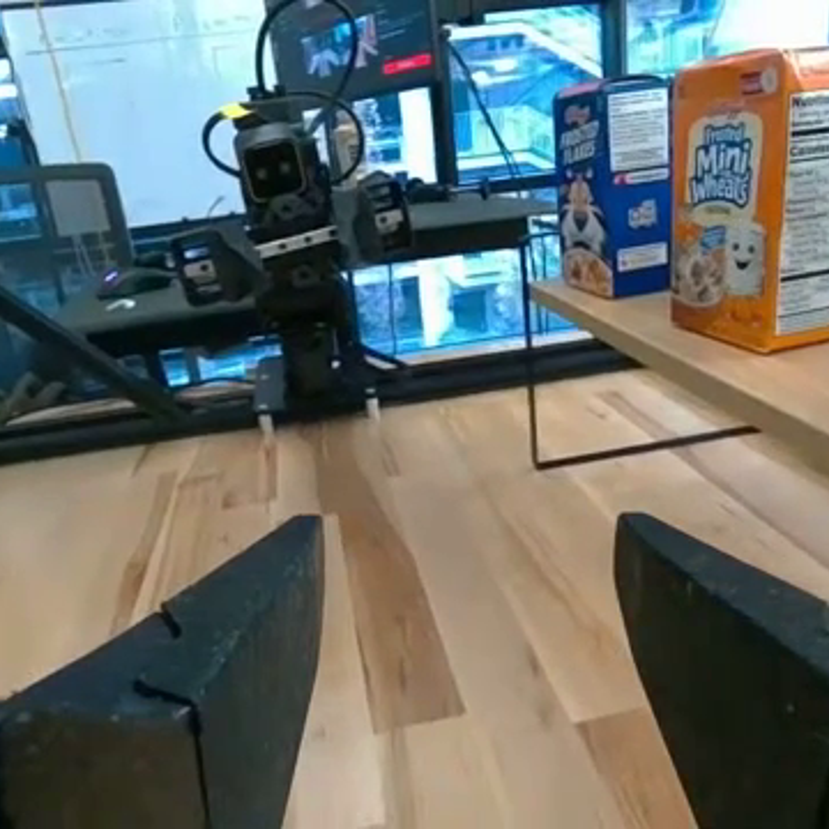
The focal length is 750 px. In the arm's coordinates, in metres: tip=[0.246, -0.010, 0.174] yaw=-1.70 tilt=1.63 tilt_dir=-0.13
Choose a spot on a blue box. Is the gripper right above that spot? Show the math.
Blue box: at (611, 113)
Going straight down, the gripper lands: below the picture
Error right in the picture ≈ 0.111 m
Error up in the picture ≈ 0.353 m
Picture right, in the arm's axes = (cos(yaw), sin(yaw)) = (cos(-1.70), sin(-1.70)) = (-0.129, -0.992)
Picture up, in the arm's axes = (-sin(yaw), cos(yaw)) = (0.992, -0.129)
Move = error right × picture right + error up × picture up = 0.111 × (-0.129, -0.992) + 0.353 × (0.992, -0.129) = (0.336, -0.156) m
Goal = tip + move = (0.246, -0.010) + (0.336, -0.156) = (0.582, -0.166) m
Distance to move = √(0.336² + (-0.156)²) = 0.370 m
Lined up (within 0.02 m)? 0.370 ≥ 0.02, so no
